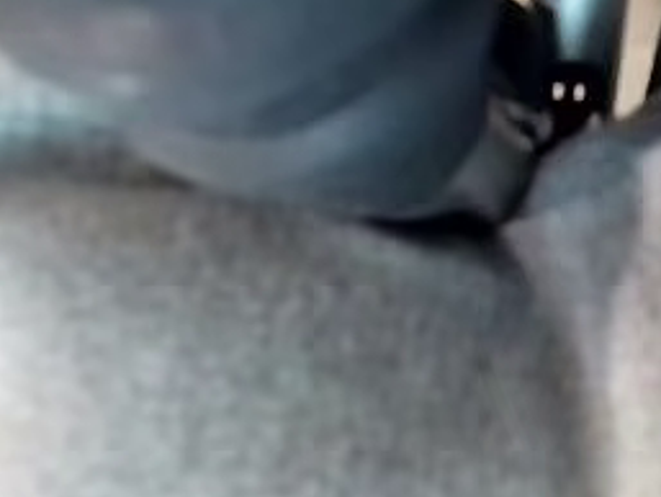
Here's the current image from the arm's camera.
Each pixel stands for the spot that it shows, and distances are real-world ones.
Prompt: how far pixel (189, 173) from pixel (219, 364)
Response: 0.020 m

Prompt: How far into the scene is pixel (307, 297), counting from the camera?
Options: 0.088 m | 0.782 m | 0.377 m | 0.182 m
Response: 0.088 m

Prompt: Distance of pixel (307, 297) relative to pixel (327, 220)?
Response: 0.010 m

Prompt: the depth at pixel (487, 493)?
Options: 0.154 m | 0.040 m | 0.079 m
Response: 0.079 m

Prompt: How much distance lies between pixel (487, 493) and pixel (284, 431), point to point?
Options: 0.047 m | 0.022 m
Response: 0.022 m

